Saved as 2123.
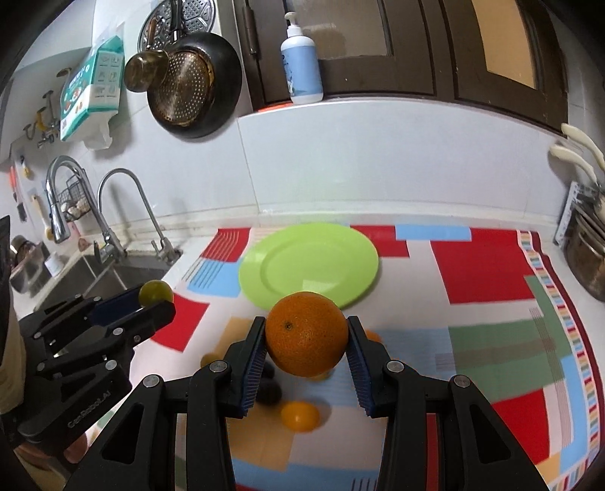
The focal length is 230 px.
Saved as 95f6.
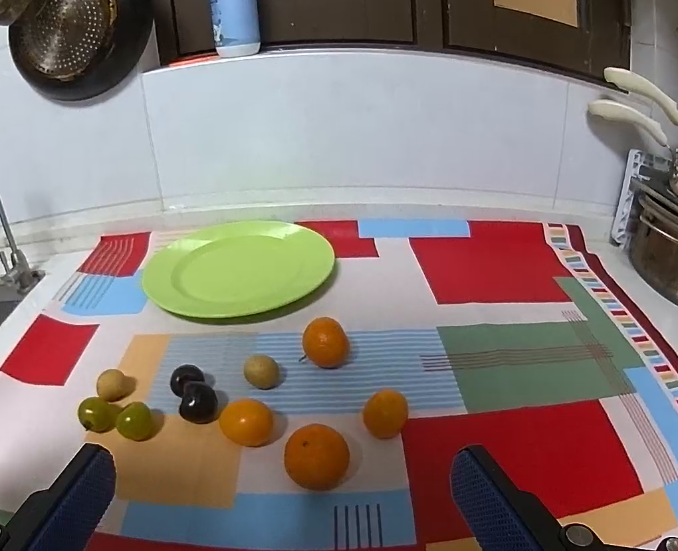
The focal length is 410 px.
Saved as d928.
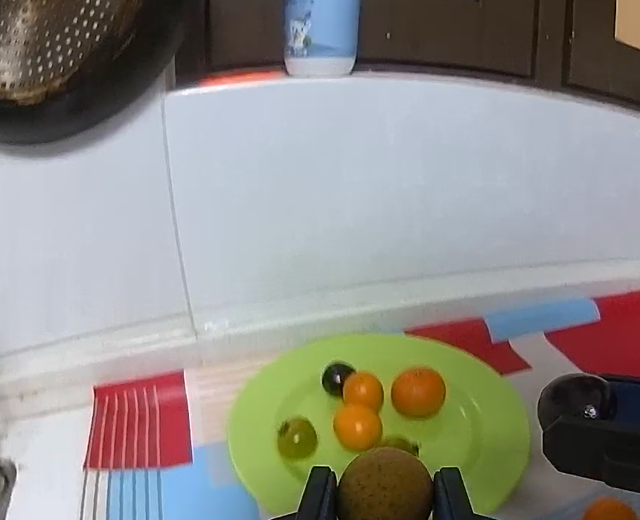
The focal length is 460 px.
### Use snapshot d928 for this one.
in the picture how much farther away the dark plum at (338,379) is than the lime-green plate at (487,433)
roughly 45 mm

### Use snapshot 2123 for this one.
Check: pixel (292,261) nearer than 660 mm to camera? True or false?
true

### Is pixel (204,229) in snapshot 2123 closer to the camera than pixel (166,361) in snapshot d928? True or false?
false

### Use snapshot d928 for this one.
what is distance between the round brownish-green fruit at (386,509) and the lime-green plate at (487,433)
roughly 237 mm

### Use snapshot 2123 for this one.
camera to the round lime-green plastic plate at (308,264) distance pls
roughly 380 mm

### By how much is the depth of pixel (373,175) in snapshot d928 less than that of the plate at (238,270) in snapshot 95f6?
83 mm

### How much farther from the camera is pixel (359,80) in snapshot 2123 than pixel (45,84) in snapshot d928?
73 mm

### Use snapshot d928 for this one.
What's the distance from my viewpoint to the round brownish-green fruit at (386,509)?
roughly 96 mm

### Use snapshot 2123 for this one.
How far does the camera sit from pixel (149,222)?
roughly 569 mm

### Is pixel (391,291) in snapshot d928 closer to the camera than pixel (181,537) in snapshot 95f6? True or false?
false

